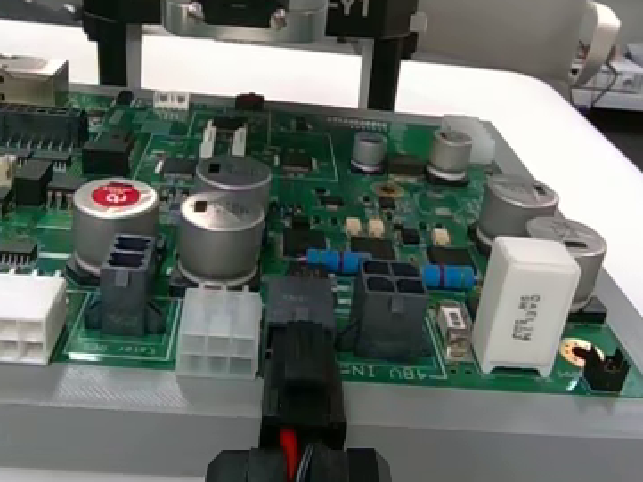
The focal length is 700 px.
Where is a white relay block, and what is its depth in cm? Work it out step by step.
Pixel: (526, 303)
Edges: (511, 367), (540, 240)
Size in pixels = √((540 - 511)² + (367 - 240)²) = 130 px
Actual size ≈ 2.4 cm
Depth = focal length · actual size / size in pixels = 700 · 2.4 / 130 = 12.9 cm
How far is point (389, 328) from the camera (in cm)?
12.7
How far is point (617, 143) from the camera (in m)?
2.707
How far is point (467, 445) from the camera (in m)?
0.114
